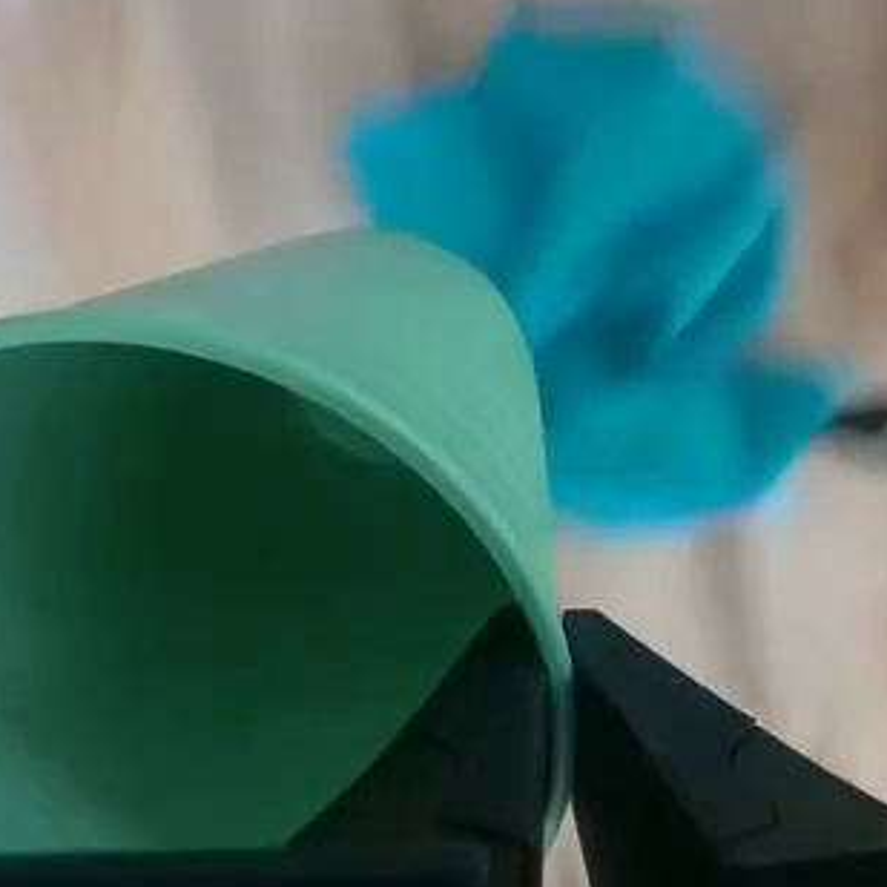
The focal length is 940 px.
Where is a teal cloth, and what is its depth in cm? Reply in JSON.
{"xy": [581, 165], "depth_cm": 27.1}
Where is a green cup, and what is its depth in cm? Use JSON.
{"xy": [165, 521], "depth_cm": 15.7}
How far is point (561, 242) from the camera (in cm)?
27.4
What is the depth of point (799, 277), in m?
0.338
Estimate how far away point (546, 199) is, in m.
0.277
